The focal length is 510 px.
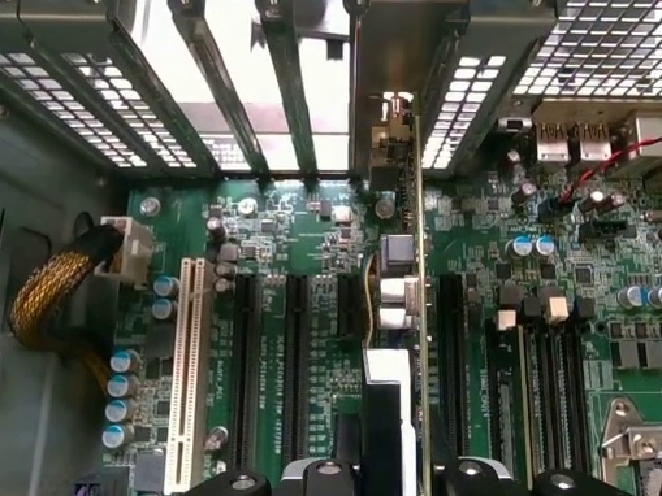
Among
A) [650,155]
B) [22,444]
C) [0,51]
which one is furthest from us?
[650,155]

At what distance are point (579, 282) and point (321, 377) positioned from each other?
11.3cm

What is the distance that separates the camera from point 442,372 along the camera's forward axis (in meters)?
0.202

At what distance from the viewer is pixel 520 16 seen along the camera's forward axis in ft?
0.374

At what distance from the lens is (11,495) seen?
0.532ft

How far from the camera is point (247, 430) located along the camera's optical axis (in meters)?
0.201

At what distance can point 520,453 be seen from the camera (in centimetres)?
19.4

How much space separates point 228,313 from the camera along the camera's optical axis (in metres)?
0.211

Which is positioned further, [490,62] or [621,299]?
[621,299]

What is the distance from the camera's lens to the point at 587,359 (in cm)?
20.2

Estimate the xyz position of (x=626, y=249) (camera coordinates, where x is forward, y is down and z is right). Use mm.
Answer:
(211, 1, 125)

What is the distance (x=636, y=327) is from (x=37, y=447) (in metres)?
0.227

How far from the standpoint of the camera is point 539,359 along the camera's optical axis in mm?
200

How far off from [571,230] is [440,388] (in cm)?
8.8

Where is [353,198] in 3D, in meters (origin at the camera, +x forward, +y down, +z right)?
(0.220, -0.022, 0.010)

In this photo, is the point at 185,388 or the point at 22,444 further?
the point at 185,388

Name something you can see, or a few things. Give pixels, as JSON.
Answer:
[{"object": "gpu", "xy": [406, 309]}]

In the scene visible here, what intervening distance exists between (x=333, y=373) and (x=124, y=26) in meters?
0.141
